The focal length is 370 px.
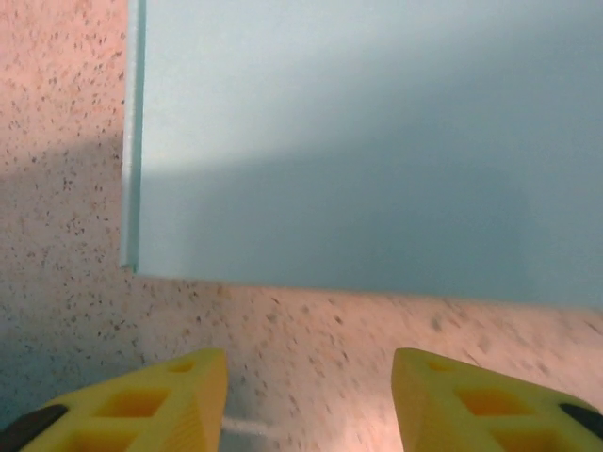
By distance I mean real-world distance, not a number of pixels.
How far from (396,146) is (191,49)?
0.072m

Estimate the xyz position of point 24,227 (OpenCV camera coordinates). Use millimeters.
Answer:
(-154, -1, 201)

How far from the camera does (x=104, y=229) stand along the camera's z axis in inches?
7.13

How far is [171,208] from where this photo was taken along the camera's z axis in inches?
4.61

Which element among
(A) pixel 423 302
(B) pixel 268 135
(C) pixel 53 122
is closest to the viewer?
(B) pixel 268 135

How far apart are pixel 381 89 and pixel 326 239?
1.63 inches

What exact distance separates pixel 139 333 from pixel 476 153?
159mm

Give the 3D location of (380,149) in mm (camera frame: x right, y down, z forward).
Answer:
(20, -21, 94)

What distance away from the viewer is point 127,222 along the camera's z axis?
12.2 centimetres

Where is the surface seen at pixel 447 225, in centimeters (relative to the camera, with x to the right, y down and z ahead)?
(3.5, -0.1, 8.9)

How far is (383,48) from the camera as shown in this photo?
0.310 ft

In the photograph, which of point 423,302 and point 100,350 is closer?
point 423,302

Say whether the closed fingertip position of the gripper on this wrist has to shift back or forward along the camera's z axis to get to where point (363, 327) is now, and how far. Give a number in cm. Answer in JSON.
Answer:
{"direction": "forward", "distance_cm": 4.3}

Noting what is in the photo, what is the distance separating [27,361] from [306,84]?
0.688 feet

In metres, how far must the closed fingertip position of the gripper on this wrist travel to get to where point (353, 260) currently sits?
0.029

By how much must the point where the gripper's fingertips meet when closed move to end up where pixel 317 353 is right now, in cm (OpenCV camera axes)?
(0.4, 1.3, 4.9)

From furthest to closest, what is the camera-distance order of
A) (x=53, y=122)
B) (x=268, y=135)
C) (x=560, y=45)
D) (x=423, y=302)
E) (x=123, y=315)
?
(x=53, y=122) → (x=123, y=315) → (x=423, y=302) → (x=268, y=135) → (x=560, y=45)

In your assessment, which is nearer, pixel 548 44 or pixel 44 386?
pixel 548 44

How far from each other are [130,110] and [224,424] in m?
0.129

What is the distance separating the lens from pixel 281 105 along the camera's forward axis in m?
0.104

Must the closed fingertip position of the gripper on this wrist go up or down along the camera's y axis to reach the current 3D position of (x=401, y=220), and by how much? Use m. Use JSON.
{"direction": "up", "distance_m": 0.037}

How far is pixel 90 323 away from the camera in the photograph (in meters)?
0.182

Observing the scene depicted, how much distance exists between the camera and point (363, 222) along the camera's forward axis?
9.6cm

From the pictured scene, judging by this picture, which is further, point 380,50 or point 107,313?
point 107,313

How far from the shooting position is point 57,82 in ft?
0.639

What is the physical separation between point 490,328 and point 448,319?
1.3 centimetres

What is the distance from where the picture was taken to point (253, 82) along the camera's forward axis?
10.7 cm
